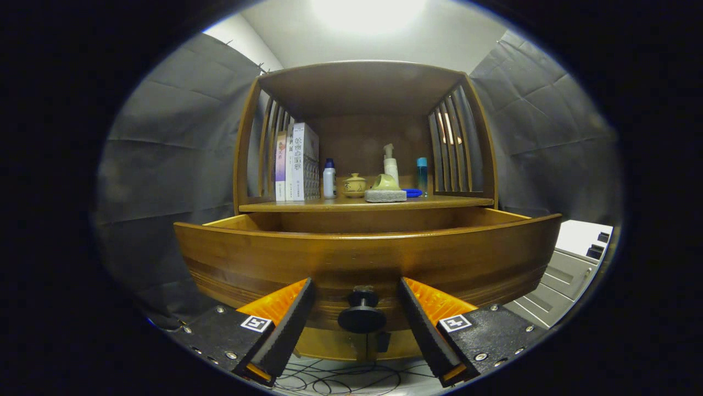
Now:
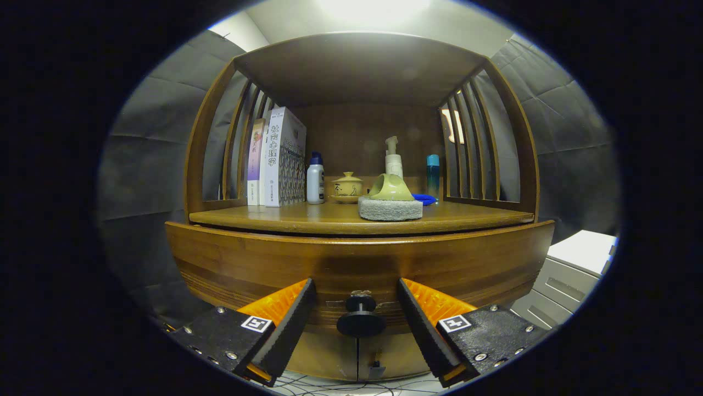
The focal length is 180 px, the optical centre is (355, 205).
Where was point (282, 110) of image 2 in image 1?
[302, 125]
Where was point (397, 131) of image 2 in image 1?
[393, 139]
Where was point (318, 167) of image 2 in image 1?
[332, 170]
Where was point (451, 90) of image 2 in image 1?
[437, 102]
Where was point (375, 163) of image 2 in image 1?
[377, 165]
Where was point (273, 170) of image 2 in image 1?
[299, 173]
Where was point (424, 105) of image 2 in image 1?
[415, 115]
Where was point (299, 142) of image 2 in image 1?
[314, 150]
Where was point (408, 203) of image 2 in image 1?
[396, 192]
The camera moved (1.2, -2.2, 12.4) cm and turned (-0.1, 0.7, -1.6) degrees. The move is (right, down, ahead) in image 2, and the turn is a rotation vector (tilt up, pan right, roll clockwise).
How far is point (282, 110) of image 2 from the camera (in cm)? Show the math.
In image 1: (302, 125)
Lens distortion: too large to triangulate
Estimated depth ~ 31.4 cm
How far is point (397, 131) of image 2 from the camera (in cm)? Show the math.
In image 1: (393, 139)
Lens distortion: too large to triangulate
Estimated depth ~ 51.1 cm
